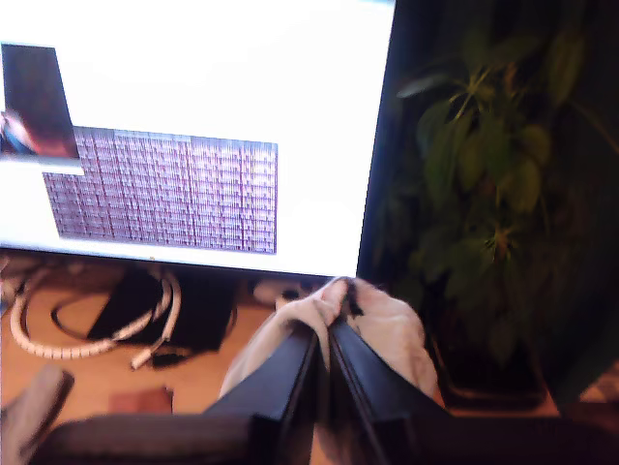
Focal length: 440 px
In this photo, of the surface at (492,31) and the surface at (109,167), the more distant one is the surface at (109,167).
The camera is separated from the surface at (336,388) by 108 mm.
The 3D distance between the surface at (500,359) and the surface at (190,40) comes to 497 mm.
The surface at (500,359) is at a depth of 539 mm.
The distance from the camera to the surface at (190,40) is 416 mm.
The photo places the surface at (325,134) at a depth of 453 mm.
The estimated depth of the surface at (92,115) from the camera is 464 mm.
